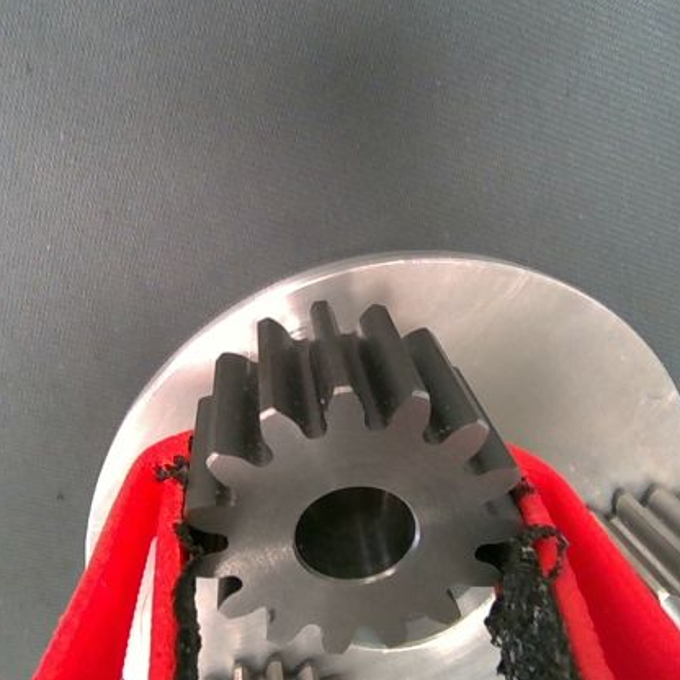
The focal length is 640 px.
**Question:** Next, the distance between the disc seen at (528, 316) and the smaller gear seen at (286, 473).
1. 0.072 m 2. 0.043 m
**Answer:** 1. 0.072 m

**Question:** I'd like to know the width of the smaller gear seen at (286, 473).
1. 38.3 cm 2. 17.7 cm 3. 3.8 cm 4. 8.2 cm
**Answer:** 3. 3.8 cm

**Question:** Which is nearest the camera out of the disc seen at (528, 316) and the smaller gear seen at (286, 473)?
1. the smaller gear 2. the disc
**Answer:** 1. the smaller gear

